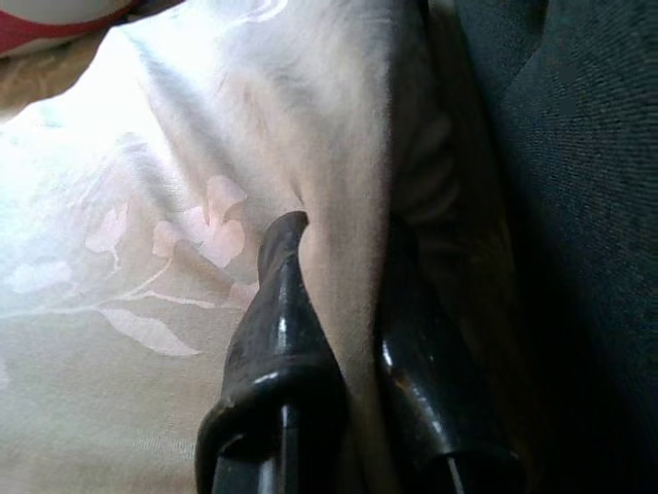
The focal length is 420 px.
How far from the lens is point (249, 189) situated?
115mm

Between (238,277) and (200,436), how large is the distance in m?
0.052

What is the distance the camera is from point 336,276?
6.3 centimetres

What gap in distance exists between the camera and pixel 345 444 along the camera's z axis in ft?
0.185

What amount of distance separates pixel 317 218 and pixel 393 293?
18 mm

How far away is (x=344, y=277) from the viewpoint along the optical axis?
0.206 ft

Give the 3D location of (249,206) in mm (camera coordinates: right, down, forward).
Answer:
(-22, -10, 114)

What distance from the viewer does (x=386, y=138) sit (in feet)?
0.253

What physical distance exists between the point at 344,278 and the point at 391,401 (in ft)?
0.061

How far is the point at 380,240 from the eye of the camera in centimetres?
6.6

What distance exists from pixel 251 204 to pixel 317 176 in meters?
0.042

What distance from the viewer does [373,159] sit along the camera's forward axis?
74 mm

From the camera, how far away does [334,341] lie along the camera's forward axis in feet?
0.193

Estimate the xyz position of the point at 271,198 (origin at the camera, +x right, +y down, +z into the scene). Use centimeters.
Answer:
(-1.5, -1.1, 10.8)

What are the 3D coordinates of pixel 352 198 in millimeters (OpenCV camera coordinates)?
(4, -7, 70)

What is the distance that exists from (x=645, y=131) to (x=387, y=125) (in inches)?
2.25

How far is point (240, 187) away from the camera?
11.8 centimetres

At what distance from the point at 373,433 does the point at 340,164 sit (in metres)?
0.045
